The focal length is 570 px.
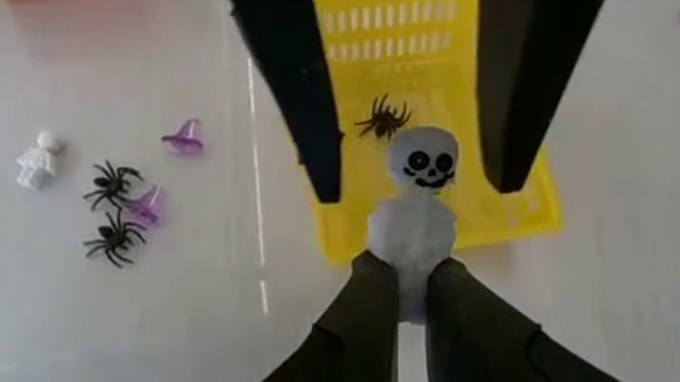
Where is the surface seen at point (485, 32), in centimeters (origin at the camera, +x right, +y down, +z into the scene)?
(2.6, -2.9, 10.2)

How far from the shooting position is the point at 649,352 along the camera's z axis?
289 millimetres

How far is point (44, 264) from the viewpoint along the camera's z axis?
31.7cm

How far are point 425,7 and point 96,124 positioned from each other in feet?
0.684

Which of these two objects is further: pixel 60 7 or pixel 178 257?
pixel 60 7

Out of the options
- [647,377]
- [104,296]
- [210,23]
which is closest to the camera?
[647,377]

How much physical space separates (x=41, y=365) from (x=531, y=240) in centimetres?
26.7

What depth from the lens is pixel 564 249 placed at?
0.311m

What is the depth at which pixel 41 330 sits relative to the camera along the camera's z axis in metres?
0.304

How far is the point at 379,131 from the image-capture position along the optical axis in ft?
1.103

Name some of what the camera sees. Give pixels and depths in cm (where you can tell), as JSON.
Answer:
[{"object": "black spider", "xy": [381, 120], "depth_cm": 33.9}, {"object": "yellow basket", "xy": [506, 205]}]

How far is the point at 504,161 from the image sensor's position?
0.095 m

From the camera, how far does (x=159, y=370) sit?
294 mm

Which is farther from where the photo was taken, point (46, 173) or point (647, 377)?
point (46, 173)

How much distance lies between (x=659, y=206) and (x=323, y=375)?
0.314 meters

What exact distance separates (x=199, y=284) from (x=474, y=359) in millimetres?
260

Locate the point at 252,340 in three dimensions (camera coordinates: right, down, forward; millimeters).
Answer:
(-45, 78, 298)

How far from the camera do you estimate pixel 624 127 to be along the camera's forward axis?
0.337m
